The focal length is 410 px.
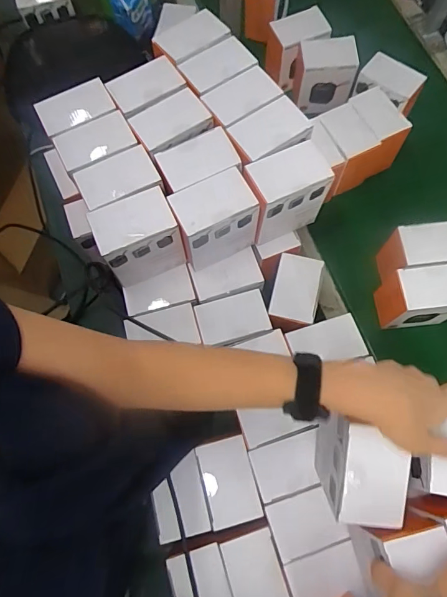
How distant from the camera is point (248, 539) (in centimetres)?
48.1

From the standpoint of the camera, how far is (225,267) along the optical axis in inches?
23.37

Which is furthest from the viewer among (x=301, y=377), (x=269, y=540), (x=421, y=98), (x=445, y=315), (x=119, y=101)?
(x=421, y=98)

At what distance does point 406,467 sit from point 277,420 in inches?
6.88

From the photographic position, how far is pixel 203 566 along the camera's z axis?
0.476 m

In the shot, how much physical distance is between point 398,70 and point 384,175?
0.231 meters

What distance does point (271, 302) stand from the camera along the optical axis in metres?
0.580

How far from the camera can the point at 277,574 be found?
0.469 metres

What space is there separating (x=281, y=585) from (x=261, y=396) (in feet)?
0.895

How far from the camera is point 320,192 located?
1.743 ft

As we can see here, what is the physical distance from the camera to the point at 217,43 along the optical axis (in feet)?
1.894

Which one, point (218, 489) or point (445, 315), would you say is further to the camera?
point (445, 315)

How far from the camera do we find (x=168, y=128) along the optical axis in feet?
1.753

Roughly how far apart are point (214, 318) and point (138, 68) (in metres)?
0.364

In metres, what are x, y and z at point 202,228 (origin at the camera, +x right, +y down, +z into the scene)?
(-0.025, -0.084, 0.490)

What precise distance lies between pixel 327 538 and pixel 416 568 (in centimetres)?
13.3

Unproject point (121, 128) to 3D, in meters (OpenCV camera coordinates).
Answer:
(-0.135, -0.224, 0.538)

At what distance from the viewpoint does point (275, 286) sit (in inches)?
23.03

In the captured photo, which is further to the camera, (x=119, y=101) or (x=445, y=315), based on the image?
(x=445, y=315)

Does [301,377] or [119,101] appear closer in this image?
[301,377]

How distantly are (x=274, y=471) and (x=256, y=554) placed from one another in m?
0.093

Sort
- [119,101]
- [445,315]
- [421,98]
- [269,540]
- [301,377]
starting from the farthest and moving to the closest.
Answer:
[421,98], [445,315], [119,101], [269,540], [301,377]

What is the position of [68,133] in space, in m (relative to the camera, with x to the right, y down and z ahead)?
(-0.206, -0.219, 0.541)
